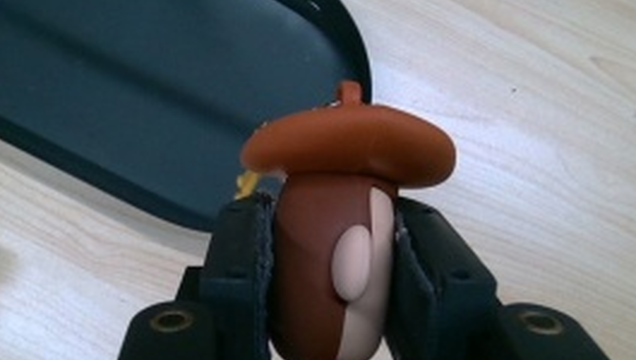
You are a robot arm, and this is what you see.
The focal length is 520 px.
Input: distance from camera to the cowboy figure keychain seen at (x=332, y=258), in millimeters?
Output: 87 mm
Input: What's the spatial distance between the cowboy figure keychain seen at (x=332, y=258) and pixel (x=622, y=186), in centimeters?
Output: 29.2 cm
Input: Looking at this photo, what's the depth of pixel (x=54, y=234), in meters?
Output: 0.284 m
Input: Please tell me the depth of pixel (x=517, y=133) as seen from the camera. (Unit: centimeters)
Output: 31.7 cm
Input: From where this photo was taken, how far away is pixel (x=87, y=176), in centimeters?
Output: 28.6 cm
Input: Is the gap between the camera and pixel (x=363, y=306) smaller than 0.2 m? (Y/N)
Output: Y
